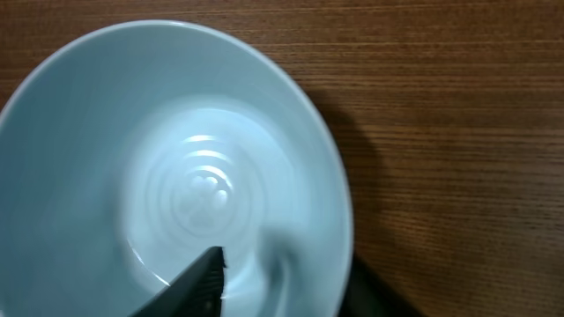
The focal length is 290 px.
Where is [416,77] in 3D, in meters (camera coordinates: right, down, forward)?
(0.055, -0.033, 0.117)

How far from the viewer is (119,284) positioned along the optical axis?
119 mm

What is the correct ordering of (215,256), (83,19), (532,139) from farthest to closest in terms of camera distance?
(83,19) > (532,139) > (215,256)

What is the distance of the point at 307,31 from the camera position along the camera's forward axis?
0.124m

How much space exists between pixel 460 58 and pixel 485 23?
0.054ft

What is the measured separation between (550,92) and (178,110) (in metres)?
0.147

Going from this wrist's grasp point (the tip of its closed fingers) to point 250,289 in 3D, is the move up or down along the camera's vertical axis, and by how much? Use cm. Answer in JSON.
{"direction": "down", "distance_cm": 2.2}

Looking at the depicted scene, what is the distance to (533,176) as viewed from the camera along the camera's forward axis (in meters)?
0.109

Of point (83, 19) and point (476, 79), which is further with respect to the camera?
point (83, 19)

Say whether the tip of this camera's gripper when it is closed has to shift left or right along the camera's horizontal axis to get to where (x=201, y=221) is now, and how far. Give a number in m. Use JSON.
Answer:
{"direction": "left", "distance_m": 0.035}

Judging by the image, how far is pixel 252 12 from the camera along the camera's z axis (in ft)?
0.419

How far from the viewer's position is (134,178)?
128mm

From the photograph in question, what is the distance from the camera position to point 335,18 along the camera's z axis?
0.400 feet

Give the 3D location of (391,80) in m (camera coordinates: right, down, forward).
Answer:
(0.045, -0.033, 0.118)

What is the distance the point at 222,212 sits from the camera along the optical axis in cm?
12.5

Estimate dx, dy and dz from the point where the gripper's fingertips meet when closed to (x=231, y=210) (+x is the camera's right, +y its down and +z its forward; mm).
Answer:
(-21, -11, 29)

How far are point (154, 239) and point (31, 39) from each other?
123mm

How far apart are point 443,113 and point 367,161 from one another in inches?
1.42

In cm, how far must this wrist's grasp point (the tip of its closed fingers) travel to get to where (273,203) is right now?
2.8

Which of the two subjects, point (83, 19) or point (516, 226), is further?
point (83, 19)

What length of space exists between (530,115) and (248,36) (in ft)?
0.392

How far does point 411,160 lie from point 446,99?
2.8 centimetres

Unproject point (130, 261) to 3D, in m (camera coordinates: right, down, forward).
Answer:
(-0.068, 0.046, 0.127)

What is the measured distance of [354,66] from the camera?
0.395 ft

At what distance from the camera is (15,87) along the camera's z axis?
0.148 meters

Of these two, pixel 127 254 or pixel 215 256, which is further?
pixel 127 254

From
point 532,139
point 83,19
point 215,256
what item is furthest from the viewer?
point 83,19
